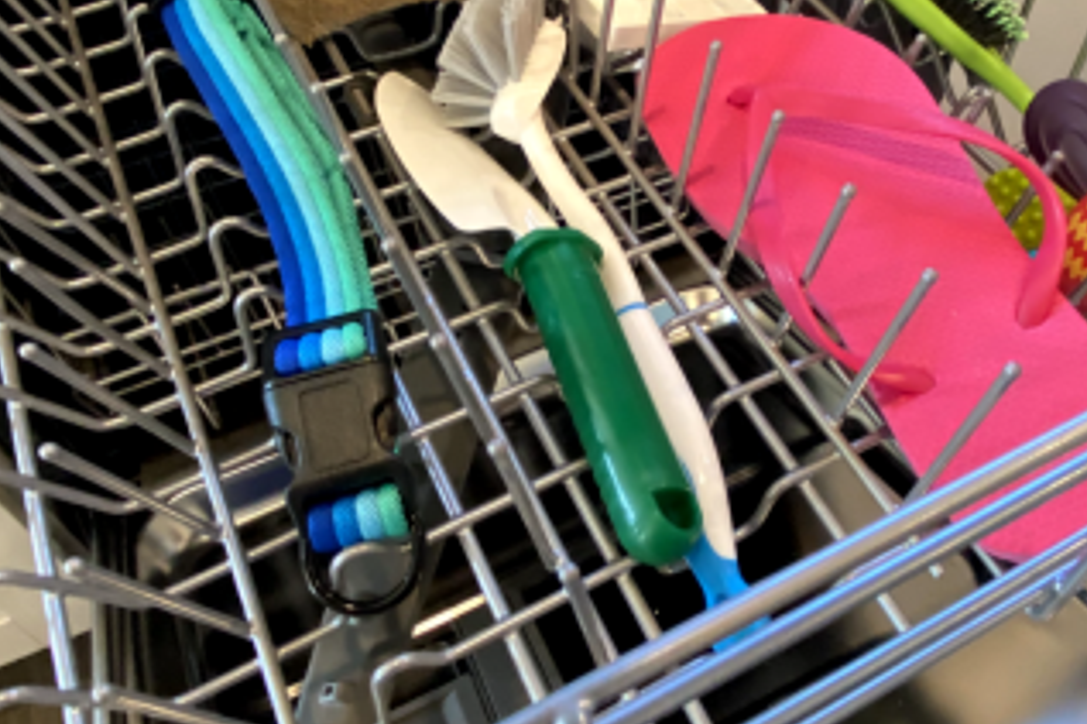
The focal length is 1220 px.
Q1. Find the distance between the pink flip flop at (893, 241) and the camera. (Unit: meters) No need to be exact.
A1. 0.43 meters

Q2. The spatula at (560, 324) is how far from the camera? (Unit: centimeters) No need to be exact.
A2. 36 centimeters

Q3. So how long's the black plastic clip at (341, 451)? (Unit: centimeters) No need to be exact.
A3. 8 centimeters

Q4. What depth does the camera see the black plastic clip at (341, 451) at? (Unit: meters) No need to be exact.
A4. 0.32 meters

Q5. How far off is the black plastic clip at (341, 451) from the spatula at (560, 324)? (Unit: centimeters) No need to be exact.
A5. 7 centimeters

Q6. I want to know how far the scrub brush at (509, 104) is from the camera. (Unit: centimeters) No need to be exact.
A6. 42 centimeters

